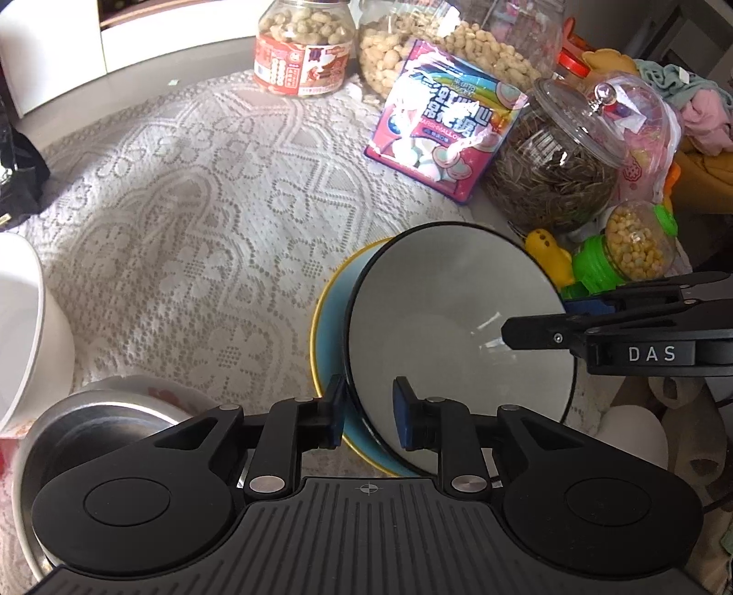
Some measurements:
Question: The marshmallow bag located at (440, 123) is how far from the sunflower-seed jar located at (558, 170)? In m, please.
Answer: approx. 0.125 metres

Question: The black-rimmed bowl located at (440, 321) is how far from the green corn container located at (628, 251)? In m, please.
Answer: approx. 0.231 metres

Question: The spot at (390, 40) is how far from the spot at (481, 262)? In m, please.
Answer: approx. 0.310 metres

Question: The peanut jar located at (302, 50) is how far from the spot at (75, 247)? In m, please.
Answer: approx. 0.307 metres

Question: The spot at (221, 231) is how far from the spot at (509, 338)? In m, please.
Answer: approx. 0.232 metres

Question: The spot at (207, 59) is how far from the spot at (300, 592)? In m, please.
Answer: approx. 1.547 metres

